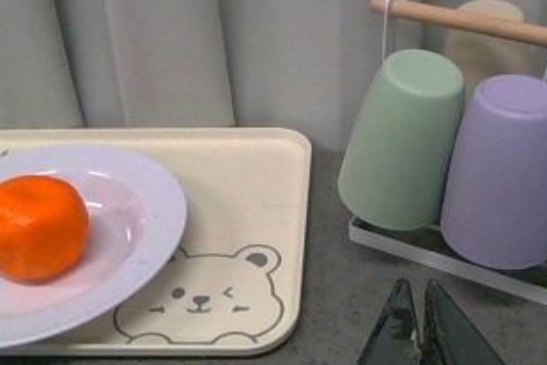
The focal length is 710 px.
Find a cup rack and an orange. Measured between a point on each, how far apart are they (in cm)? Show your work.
Cup rack: at (542, 282), depth ≈ 49.3 cm
Orange: at (30, 224), depth ≈ 48.3 cm
Offset in the image plane ≈ 35.7 cm
Depth offset = 49.3 - 48.3 = 1.0 cm
Total distance = √(offset in the image plane² + depth offset²) = √(35.7² + 1.0²) = 35.7 cm
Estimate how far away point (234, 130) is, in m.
0.683
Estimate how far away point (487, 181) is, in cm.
42.4
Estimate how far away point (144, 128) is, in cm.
68.0
